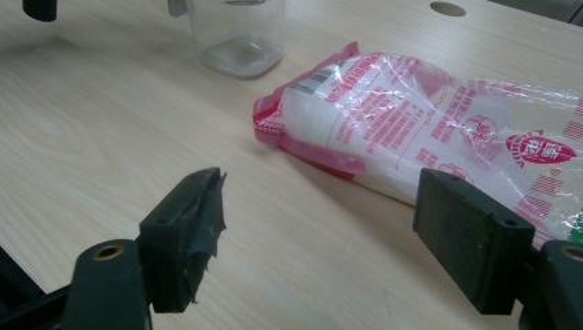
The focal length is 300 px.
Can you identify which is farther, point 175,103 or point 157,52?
point 157,52

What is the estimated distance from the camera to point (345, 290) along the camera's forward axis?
0.517ft

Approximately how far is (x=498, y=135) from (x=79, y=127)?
0.285 m

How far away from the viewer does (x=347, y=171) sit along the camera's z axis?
0.181 m

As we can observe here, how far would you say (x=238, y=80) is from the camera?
0.270 m

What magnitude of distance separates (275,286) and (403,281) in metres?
0.070

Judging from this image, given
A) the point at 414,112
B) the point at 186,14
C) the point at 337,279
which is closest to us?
the point at 337,279

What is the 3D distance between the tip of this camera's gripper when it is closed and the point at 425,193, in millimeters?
38

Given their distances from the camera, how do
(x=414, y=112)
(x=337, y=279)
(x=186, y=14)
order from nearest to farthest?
(x=337, y=279) < (x=414, y=112) < (x=186, y=14)

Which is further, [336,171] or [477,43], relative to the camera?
[477,43]

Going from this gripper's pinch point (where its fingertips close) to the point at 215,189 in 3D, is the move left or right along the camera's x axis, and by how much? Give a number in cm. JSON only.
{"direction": "left", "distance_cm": 3.1}

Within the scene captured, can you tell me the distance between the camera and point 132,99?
0.802 ft

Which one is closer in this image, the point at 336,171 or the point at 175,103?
the point at 336,171

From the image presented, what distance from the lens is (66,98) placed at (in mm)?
241

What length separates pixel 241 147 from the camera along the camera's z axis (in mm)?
218

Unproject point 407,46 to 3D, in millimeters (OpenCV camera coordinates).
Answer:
(132, -134, 336)

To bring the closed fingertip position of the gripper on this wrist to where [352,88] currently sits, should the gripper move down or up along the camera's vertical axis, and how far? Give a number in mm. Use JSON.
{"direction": "up", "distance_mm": 57}

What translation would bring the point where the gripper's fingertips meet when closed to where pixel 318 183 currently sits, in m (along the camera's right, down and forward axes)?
(0.010, 0.006, 0.090)

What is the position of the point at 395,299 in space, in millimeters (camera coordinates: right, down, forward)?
(55, 71, 157)

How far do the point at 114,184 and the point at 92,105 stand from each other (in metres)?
0.089

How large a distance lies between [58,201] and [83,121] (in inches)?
2.86

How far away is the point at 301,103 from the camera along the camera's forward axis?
0.643ft

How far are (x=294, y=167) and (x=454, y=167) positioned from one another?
0.324 ft

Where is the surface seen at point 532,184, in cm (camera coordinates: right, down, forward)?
(13.0, 1.1, 15.9)

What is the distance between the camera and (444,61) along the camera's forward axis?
12.57 inches

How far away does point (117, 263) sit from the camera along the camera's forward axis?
0.060m

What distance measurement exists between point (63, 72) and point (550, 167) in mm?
365
